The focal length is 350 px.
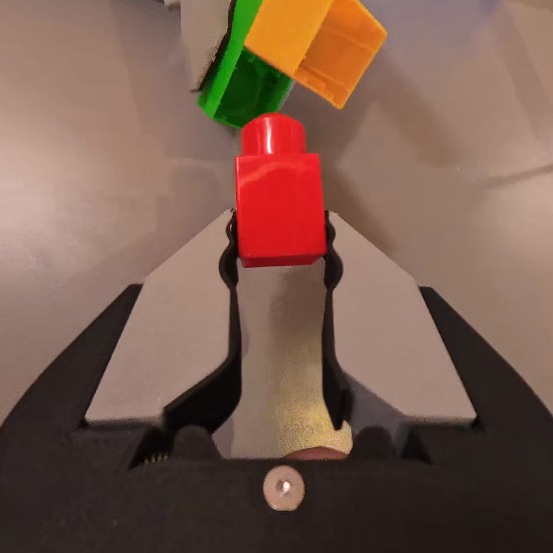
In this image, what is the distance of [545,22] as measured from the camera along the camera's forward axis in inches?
13.10

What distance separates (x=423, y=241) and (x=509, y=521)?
8.55 inches

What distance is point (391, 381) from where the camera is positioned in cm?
7.1

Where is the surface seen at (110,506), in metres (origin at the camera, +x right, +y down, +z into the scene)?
(-0.023, 0.031, 0.051)

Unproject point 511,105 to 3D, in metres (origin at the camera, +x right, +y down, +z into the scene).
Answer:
(0.209, -0.154, 0.295)

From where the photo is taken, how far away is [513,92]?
300 mm

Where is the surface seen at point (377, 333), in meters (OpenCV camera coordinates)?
(0.023, 0.012, 0.081)

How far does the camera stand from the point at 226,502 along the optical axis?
51 mm

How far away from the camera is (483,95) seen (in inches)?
11.42

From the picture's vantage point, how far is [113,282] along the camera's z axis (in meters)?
0.19

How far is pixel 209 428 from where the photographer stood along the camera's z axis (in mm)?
77

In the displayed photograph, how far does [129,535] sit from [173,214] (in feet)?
0.59

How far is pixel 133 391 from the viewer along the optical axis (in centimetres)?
6.9

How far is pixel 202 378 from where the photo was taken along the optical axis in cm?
7.1
